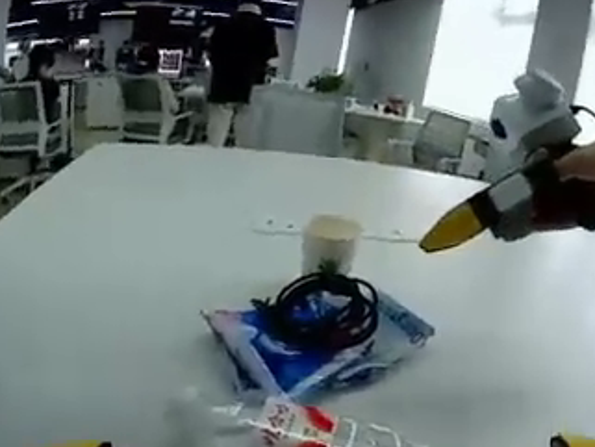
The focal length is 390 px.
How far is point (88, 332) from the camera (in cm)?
32.6
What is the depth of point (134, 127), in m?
2.524
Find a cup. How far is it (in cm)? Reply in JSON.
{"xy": [329, 238], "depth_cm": 43.1}
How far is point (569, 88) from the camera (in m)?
2.336
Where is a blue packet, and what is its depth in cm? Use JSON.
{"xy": [271, 368], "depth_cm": 30.8}
